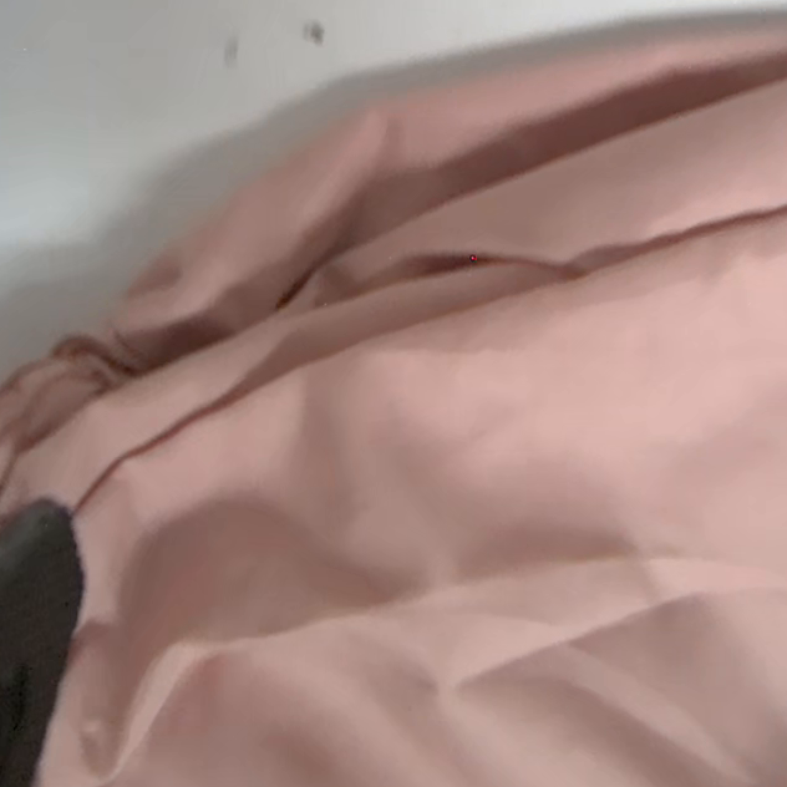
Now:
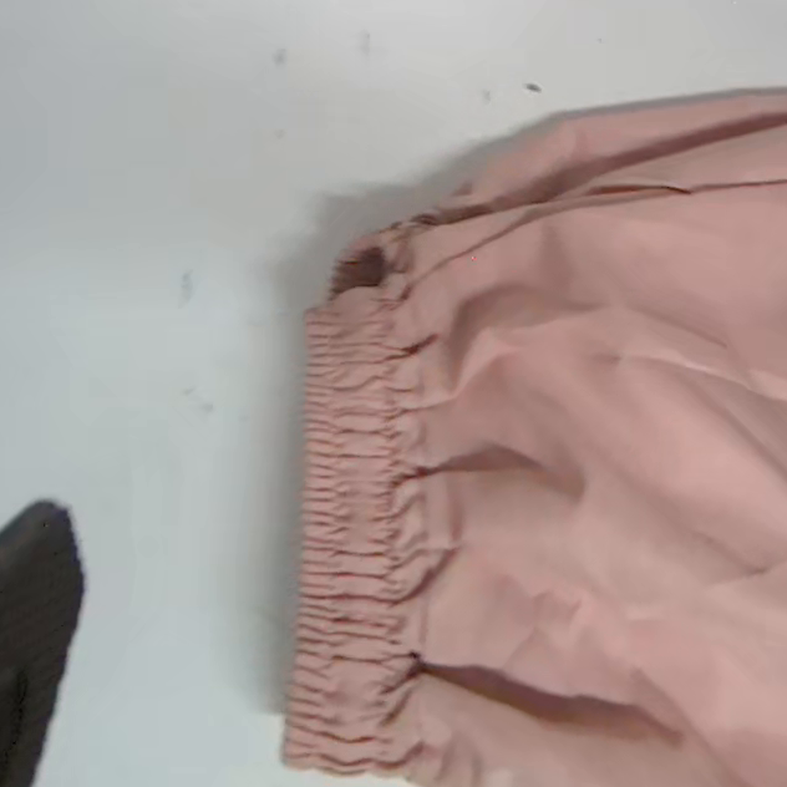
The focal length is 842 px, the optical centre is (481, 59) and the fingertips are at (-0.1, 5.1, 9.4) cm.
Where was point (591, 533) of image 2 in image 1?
out of view
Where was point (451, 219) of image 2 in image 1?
[130, 366]
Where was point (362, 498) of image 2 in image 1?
out of view
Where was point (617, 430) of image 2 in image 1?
out of view
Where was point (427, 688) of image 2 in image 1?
out of view
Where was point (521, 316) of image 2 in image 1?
[256, 606]
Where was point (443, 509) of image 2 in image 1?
out of view
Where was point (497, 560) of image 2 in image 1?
out of view
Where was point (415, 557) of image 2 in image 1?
out of view
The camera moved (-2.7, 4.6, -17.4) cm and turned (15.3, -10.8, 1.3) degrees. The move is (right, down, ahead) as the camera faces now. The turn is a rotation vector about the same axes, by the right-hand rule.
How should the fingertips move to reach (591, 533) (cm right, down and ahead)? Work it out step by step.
Match in image 1: out of view, so can't triangulate
Depth ≈ 26.0 cm
Right of the camera ≈ 3.4 cm
Down from the camera ≈ 13.7 cm
From the fingertips = (right, down, depth) − fingertips = (3.4, 13.7, 26.0) − (-0.1, 5.1, 9.4) = (3.5, 8.6, 16.6) cm
Between the fingers? no
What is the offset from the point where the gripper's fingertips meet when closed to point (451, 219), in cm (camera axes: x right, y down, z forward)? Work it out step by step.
Match in image 1: (130, 366)
Lens distortion: small
Without the rotation = (130, 366) rotated by (-15.3, 10.8, -1.3) degrees = (279, 633)
Shift in y = 633 − 219 = 414 px
Pixels from centre = 633 − 59 = 574 px
Depth = (focal length × move down − pixels from centre × move ahead) / shift = (842 × 4.6 − 574 × (-17.4)) / 414 = (3873.2 − (-9987.6)) / 414 = 13860.8 / 414 = 33.5 cm
Right of the camera ≈ -1.2 cm
Down from the camera ≈ 6.0 cm
From the fingertips = (right, down, depth) − fingertips = (-1.2, 6.0, 33.5) − (-0.1, 5.1, 9.4) = (-1.1, 0.9, 24.1) cm
Between the fingers? no
